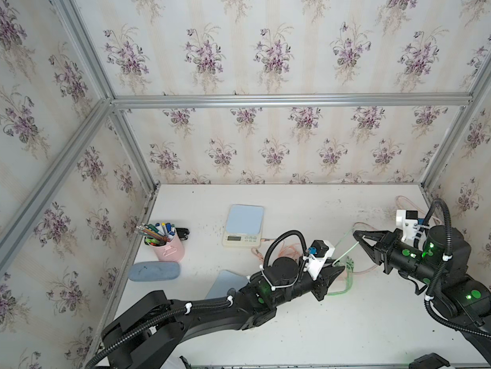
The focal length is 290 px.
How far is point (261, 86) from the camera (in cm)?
95.6
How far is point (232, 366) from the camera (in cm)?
80.6
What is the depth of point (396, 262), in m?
0.591
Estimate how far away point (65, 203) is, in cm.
76.0
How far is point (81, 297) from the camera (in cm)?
83.0
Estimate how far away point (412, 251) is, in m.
0.581
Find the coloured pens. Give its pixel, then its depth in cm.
(158, 234), 94.0 cm
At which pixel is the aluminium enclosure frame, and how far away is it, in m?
(468, 101), 0.960 m
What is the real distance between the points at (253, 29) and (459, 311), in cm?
86.2
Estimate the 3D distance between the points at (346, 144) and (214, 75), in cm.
53.7
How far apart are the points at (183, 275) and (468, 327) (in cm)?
80.3
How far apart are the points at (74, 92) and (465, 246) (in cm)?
101.4
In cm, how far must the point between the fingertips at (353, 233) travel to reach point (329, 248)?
7.6
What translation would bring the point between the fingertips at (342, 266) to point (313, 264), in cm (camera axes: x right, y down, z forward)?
-8.3, -2.0, -8.2
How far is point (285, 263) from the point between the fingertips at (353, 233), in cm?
18.2
